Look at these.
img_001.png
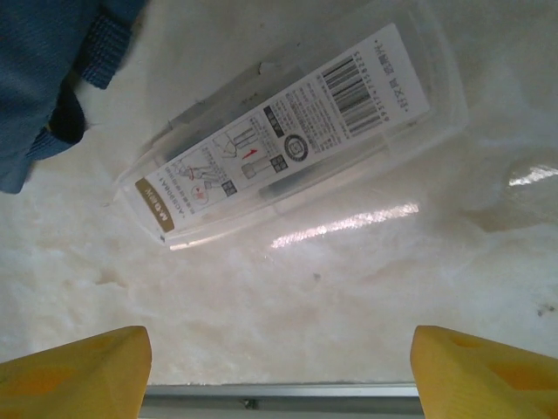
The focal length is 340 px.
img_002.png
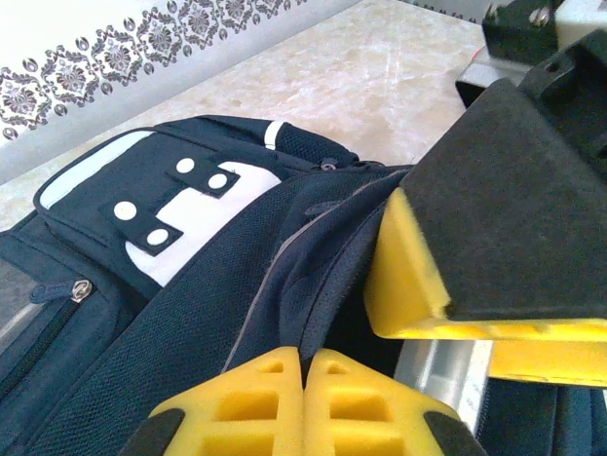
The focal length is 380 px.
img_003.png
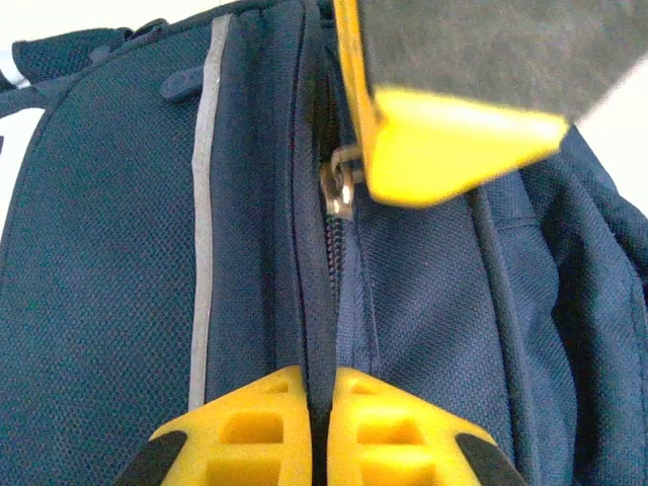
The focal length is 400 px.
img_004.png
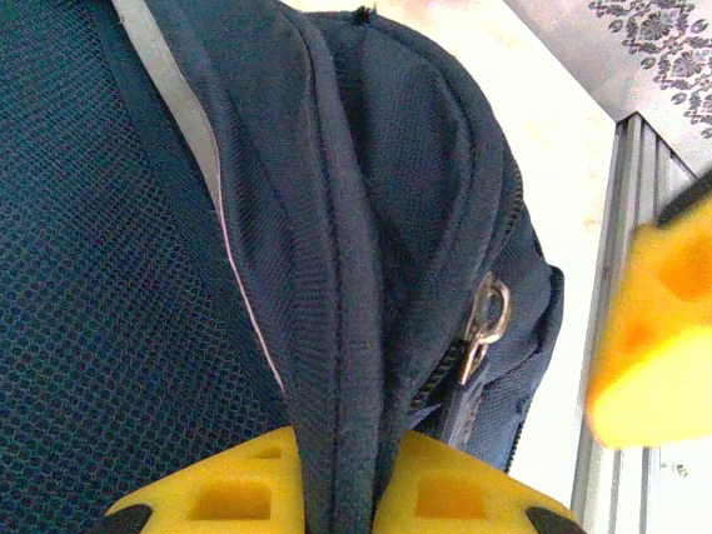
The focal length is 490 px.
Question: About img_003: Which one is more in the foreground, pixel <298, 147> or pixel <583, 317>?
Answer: Pixel <298, 147>

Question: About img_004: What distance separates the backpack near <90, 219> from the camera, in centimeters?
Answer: Approximately 12.9 centimetres

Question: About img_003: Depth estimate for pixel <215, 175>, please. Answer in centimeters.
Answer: Approximately 12.7 centimetres

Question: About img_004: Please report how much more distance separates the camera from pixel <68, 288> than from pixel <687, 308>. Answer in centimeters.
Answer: Approximately 3.7 centimetres

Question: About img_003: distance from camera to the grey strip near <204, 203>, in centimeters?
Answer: Approximately 12.8 centimetres

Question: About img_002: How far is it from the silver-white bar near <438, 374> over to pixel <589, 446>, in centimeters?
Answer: Approximately 10.3 centimetres

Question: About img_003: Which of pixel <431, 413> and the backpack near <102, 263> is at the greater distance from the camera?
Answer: The backpack near <102, 263>

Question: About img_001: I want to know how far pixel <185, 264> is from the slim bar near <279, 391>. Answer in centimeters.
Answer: Approximately 8.7 centimetres

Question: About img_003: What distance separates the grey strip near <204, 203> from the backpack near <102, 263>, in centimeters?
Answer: Approximately 4.5 centimetres

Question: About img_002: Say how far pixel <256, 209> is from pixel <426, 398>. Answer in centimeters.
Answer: Approximately 18.0 centimetres

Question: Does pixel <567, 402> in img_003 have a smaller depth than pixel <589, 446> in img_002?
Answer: Yes

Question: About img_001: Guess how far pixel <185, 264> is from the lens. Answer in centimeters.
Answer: Approximately 17.4 centimetres

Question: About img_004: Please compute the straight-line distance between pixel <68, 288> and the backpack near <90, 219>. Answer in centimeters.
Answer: Approximately 2.1 centimetres

